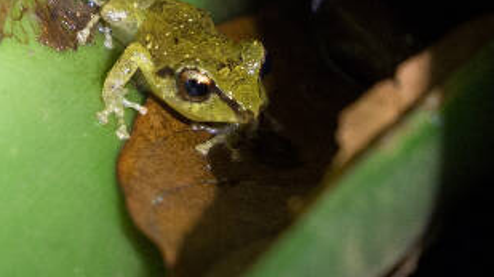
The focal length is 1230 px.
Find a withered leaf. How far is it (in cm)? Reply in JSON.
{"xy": [242, 180], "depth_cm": 15.0}
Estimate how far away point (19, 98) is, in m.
0.137
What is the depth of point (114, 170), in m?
0.141
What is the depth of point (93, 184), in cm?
13.8
